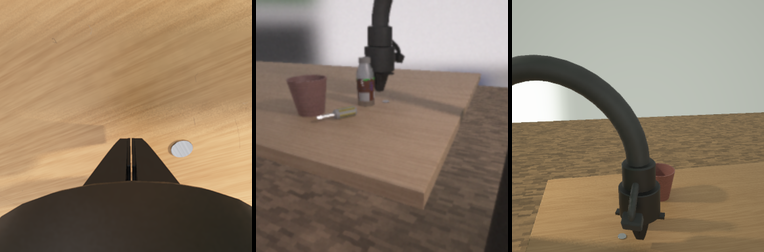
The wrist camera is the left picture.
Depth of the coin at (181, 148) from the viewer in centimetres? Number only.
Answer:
11.9
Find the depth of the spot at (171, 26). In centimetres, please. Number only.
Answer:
7.6
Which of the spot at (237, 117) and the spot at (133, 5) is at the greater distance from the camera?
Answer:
spot at (237, 117)
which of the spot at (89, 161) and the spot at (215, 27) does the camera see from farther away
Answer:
spot at (89, 161)
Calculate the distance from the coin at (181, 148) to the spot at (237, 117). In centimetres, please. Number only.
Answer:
5.0
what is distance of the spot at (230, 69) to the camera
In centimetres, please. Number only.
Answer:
8.5
